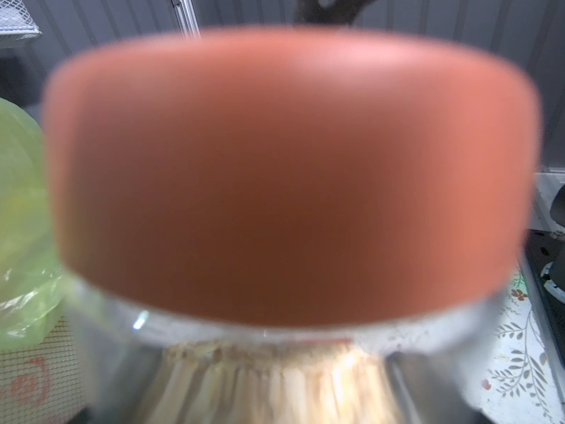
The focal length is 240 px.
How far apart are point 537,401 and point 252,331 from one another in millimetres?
311

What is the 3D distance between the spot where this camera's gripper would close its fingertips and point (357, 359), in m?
0.050

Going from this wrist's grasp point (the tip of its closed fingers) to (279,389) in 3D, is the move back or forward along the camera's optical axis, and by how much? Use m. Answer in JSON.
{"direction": "back", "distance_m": 0.046}

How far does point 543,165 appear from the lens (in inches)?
19.49

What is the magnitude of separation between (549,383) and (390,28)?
54.6 cm

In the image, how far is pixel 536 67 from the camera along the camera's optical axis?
16.66 inches

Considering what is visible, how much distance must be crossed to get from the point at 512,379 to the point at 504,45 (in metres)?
0.493

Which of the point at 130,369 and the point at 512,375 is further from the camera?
the point at 512,375

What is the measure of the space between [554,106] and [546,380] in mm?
467

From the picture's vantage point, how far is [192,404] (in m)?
0.051

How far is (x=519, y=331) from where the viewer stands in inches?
10.41

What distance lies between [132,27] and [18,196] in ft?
1.894

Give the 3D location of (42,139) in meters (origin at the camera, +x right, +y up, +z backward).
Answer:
(-0.180, 0.051, -0.174)

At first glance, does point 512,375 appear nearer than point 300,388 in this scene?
No

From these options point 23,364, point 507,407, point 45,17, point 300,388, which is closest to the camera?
point 300,388

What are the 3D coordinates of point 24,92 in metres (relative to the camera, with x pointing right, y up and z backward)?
(-0.451, 0.195, -0.405)

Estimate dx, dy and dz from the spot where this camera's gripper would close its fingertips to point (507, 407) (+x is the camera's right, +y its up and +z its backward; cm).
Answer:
(20.3, -11.4, -12.2)

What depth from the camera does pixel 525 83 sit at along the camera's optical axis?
1.442 feet

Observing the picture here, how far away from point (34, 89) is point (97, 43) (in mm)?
154

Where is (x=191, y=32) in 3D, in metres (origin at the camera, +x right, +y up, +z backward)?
(-0.251, 0.465, -0.650)

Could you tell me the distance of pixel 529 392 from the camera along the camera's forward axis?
0.223m

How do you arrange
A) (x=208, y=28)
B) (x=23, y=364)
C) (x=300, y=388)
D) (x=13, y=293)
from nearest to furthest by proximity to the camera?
(x=300, y=388) < (x=13, y=293) < (x=23, y=364) < (x=208, y=28)

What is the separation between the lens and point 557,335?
253mm

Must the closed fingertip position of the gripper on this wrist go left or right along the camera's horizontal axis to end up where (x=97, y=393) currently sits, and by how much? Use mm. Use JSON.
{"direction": "left", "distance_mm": 41}

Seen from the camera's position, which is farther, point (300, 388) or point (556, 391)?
point (556, 391)

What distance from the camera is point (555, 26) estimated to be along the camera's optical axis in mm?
392

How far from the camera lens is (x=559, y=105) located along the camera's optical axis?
444 millimetres
